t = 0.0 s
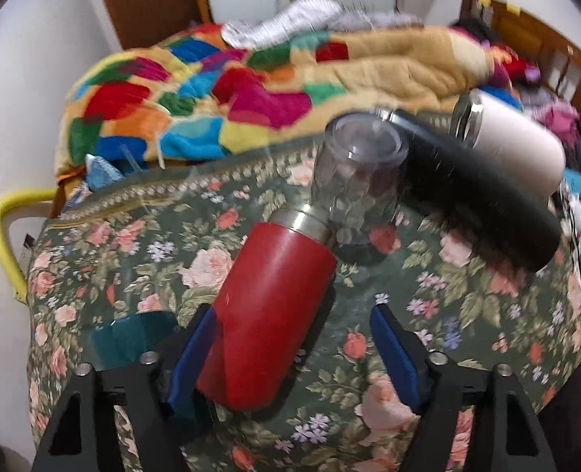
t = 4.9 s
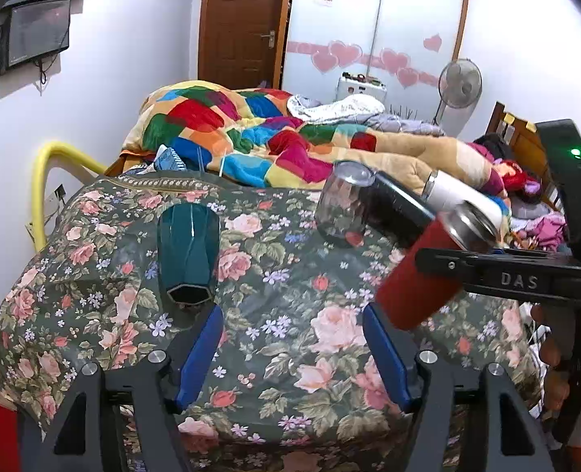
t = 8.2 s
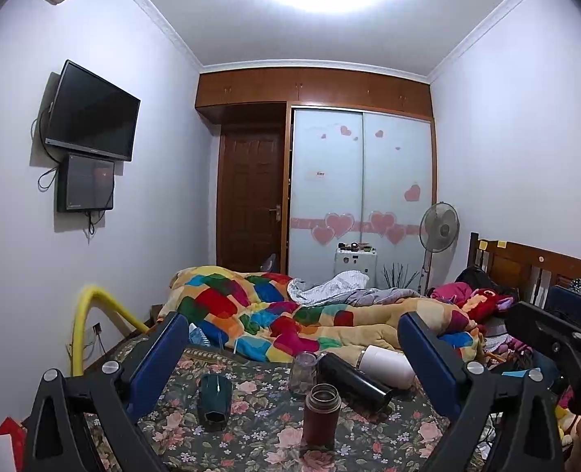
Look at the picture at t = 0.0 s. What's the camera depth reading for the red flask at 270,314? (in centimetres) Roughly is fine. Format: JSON {"estimate_cm": 13}
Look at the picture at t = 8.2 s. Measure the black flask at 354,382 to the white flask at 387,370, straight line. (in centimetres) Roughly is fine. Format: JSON {"estimate_cm": 8}
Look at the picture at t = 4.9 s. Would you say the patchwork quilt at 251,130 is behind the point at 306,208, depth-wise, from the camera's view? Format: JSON {"estimate": true}
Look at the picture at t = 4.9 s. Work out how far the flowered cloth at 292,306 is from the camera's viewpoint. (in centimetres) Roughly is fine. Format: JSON {"estimate_cm": 25}
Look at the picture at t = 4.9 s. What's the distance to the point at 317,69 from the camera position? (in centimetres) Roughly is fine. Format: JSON {"estimate_cm": 176}
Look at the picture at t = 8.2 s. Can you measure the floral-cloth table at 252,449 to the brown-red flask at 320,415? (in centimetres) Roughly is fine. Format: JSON {"estimate_cm": 15}
